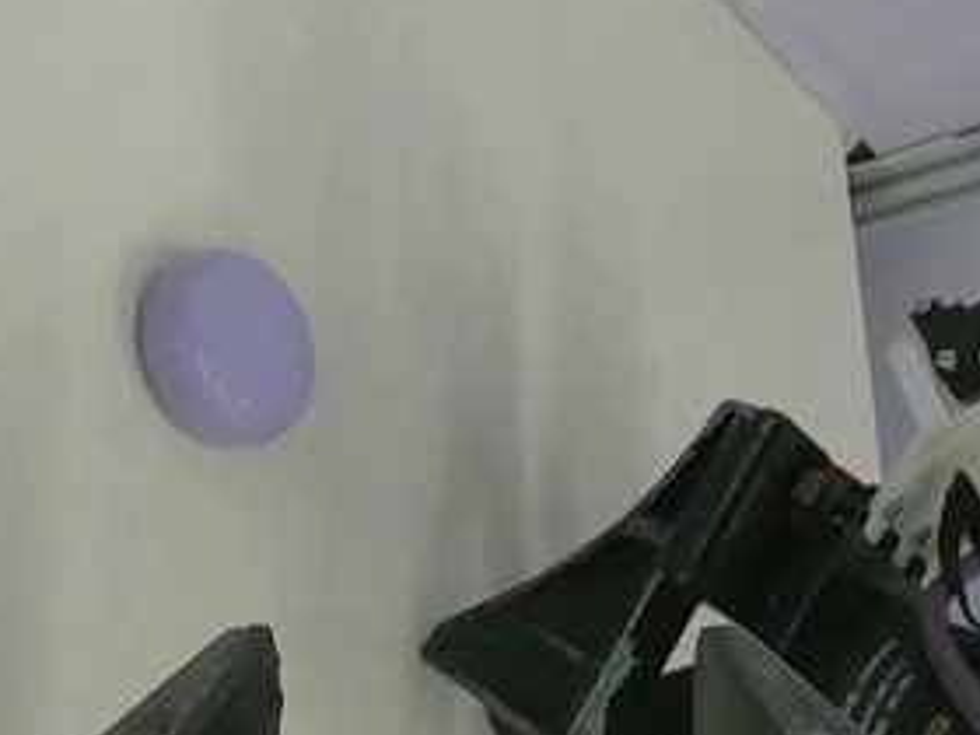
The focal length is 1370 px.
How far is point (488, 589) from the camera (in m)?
0.434
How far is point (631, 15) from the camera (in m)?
0.605
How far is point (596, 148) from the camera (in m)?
0.554
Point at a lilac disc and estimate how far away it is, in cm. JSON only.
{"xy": [222, 316], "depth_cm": 32.7}
